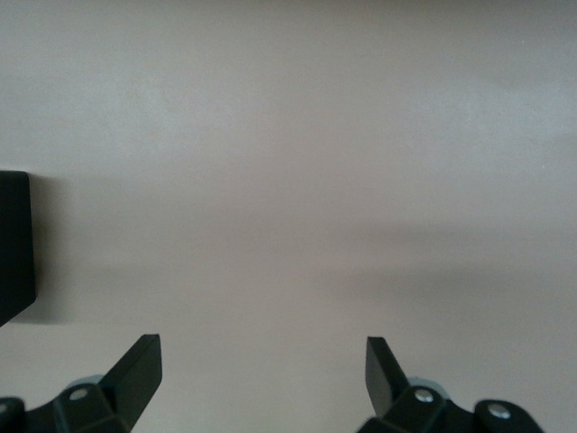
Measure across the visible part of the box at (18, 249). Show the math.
True span ≈ 21.9 cm
Endpoints: (18, 171), (18, 314)
Apparent span = 314 - 171 = 143 px
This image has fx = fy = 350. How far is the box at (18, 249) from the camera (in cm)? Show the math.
Distance from the camera = focal length * true span / apparent span = 350 * 21.9 / 143 = 53.6 cm
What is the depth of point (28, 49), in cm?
51.5
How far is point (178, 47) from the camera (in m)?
0.515
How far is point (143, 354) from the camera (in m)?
0.131
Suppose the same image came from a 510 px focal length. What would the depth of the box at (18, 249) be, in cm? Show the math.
Distance from the camera = focal length * true span / apparent span = 510 * 21.9 / 143 = 78.1 cm
